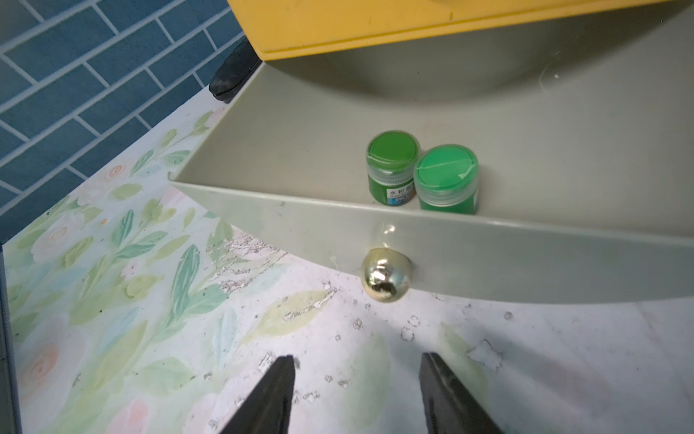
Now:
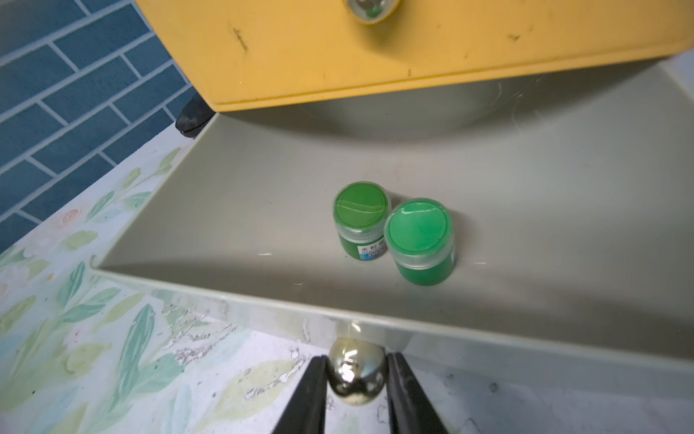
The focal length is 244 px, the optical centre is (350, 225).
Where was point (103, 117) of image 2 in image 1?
[139, 81]
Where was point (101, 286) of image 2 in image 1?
[149, 229]
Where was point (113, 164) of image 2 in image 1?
[148, 127]
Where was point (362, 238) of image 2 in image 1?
[392, 180]
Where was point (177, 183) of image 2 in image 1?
[231, 124]
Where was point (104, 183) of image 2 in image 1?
[143, 143]
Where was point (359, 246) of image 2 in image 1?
[388, 189]
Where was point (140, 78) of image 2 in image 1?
[173, 43]
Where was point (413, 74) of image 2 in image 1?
[455, 17]
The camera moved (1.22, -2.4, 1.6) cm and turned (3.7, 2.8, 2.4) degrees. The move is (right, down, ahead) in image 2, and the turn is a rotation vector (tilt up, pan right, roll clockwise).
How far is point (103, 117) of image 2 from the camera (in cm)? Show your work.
Match in image 1: (139, 81)
Lens distortion: small, but non-square pixels can throw off triangulation
Depth ~ 39.4 cm
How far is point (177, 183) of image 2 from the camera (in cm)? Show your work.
Match in image 1: (231, 124)
Lens distortion: small
Corrected for the turn = (231, 124) rotated by (-3.7, -2.8, -2.4) degrees = (215, 145)
Disparity in x = 215 - 177 = 38 px
Pixels from centre = 215 - 350 = -135 px
Depth = (focal length * move right - pixels from centre * move ahead) / disparity = (244 * 1.22 - (-135) * 1.6) / 38 = (297.68 - (-216)) / 38 = 513.68 / 38 = 13.5 cm
